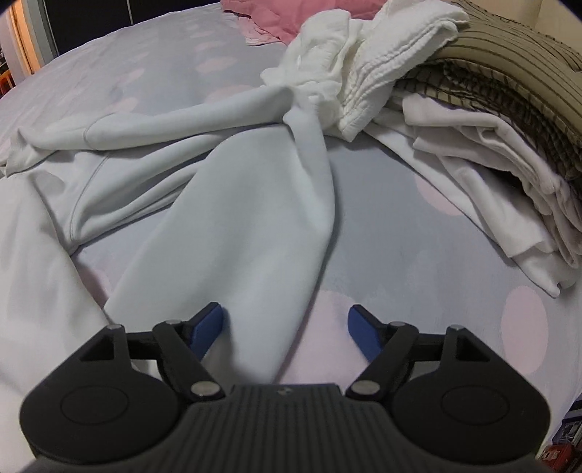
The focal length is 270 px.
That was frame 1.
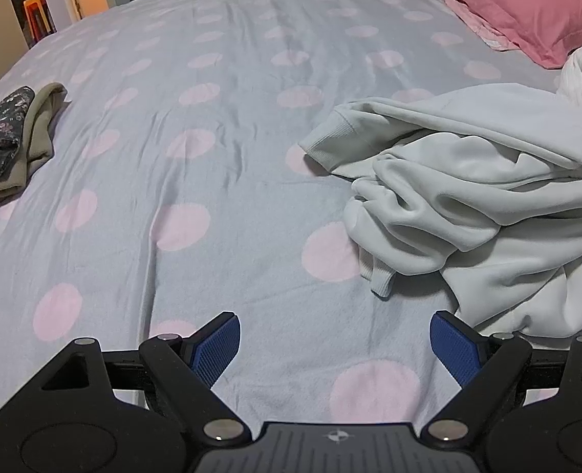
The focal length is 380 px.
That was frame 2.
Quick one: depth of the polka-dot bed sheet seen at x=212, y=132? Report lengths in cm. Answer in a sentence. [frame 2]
The polka-dot bed sheet seen at x=212, y=132 lies at roughly 51.8 cm from the camera.
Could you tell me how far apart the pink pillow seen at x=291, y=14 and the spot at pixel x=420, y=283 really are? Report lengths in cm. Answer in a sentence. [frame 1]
A string stretched from the pink pillow seen at x=291, y=14 to the spot at pixel x=420, y=283 would measure 55.8 cm.
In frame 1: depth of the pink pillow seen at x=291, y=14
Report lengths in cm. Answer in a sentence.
The pink pillow seen at x=291, y=14 sits 41.1 cm from the camera.
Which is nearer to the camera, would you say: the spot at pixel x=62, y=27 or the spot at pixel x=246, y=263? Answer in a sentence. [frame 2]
Measured from the camera, the closer of the spot at pixel x=62, y=27 and the spot at pixel x=246, y=263 is the spot at pixel x=246, y=263.
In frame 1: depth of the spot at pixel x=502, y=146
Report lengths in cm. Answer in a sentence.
Looking through the camera, the spot at pixel x=502, y=146 is about 14.3 cm away.
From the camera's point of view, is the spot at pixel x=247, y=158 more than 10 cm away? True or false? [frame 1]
true
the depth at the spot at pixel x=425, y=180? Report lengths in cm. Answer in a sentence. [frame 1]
Looking through the camera, the spot at pixel x=425, y=180 is about 22.3 cm away.
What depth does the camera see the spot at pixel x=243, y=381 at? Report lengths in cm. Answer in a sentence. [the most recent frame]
Along the camera's viewing axis, the spot at pixel x=243, y=381 is 29.0 cm out.
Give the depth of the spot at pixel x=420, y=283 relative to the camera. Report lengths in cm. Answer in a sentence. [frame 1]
Measured from the camera, the spot at pixel x=420, y=283 is 16.9 cm away.
